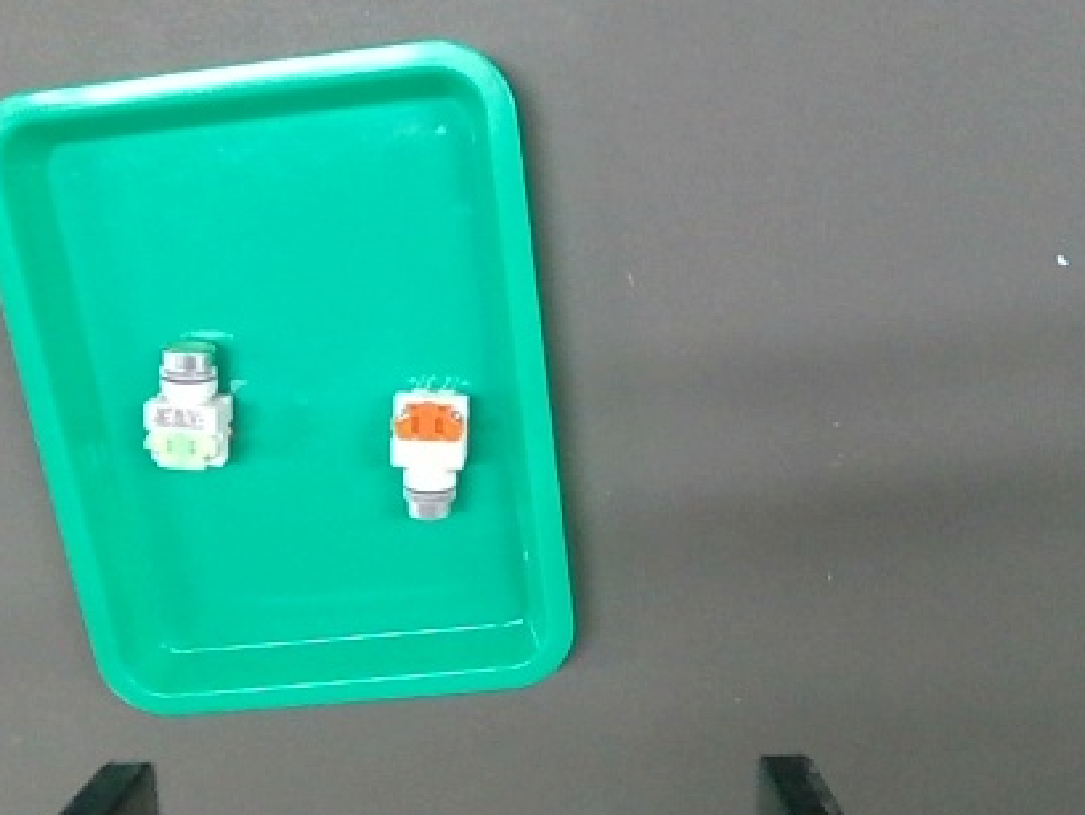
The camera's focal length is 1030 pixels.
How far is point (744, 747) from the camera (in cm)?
60.0
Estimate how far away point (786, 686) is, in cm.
58.7
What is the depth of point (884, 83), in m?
0.491
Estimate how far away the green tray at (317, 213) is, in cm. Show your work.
Actual size ≈ 33.6 cm
Edges: (234, 70), (311, 703)
Size in the image = √((311 − 234)² + (703 − 70)²) = 638 px
Distance from the camera = focal length × actual size / size in the image = 1030 × 33.6 / 638 = 54.2 cm
